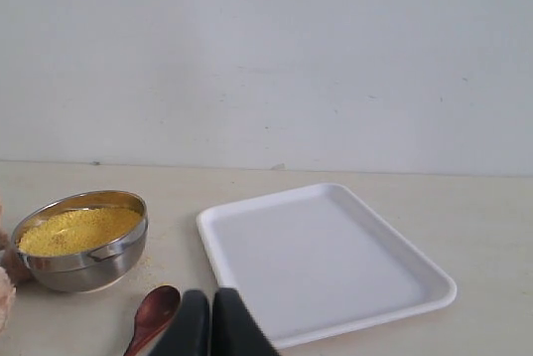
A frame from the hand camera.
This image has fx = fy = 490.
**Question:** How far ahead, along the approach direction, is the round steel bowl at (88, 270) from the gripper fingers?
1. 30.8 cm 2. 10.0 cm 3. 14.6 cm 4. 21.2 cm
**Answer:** 1

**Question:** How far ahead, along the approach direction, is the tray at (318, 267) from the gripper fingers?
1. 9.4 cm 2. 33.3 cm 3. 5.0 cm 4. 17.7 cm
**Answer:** 2

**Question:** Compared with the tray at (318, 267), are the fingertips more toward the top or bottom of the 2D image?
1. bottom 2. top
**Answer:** 1

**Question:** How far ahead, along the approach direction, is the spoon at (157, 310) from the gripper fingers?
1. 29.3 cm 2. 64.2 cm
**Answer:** 1

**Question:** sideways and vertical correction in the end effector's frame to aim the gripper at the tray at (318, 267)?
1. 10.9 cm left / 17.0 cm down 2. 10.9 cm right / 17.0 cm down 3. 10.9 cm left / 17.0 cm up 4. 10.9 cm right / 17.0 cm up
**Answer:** 2

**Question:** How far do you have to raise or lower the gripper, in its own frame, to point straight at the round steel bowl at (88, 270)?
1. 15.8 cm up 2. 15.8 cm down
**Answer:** 2

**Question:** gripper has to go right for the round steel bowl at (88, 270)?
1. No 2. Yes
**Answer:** 1

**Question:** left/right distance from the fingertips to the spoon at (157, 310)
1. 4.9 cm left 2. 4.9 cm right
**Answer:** 1

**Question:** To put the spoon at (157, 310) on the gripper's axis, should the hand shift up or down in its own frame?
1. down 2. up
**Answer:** 1

